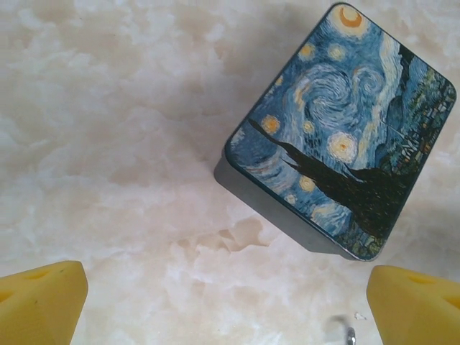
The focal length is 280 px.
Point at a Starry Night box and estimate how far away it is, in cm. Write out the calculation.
Pixel: (326, 156)
Edge pixels: (271, 83), (411, 190)
Apparent span = √((411 - 271)² + (190 - 83)²) = 176 px
Physical span ≈ 12.7 cm
Distance from the camera = focal length · physical span / apparent span = 280 · 12.7 / 176 = 20.2 cm
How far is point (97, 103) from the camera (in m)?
0.254
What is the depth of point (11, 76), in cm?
24.6
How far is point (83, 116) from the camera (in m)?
0.249
